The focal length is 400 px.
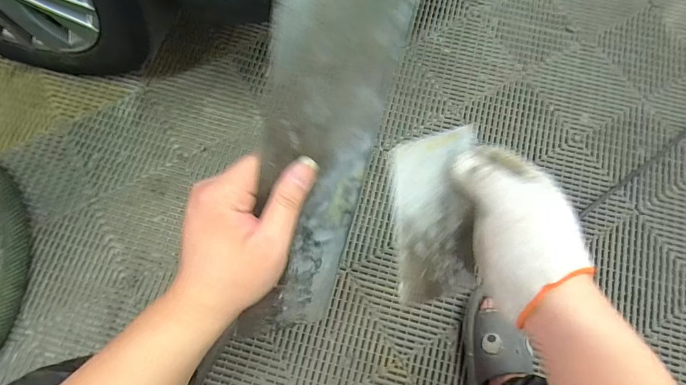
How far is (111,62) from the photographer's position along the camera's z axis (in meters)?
0.771

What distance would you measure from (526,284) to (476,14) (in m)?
0.848

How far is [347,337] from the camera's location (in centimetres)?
76.8

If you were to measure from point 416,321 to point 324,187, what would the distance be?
55.0cm

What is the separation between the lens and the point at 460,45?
3.050 ft

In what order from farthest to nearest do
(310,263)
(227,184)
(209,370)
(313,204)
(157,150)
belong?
(157,150), (209,370), (310,263), (313,204), (227,184)

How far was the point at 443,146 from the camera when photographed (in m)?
0.315

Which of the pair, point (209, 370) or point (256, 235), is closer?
point (256, 235)

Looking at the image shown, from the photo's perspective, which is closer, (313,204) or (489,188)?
(489,188)

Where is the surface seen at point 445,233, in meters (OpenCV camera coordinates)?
(0.082, 0.033, 0.323)

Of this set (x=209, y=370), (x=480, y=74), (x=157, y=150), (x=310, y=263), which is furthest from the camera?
(x=480, y=74)

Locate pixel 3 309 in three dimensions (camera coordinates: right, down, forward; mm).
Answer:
(-598, 208, 712)

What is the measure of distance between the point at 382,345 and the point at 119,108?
0.713m

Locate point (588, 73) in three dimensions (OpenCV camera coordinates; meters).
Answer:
(0.534, -0.257, 0.882)

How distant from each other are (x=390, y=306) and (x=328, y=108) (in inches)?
23.02

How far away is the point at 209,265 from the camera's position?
0.269 m

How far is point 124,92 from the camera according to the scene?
848mm

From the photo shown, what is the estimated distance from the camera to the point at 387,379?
741 mm

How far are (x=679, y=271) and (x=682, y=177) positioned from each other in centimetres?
19.2

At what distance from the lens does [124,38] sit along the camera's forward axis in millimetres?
698

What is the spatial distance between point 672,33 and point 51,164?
132.4 cm

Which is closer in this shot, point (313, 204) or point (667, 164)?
point (313, 204)

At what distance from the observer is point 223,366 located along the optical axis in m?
0.749
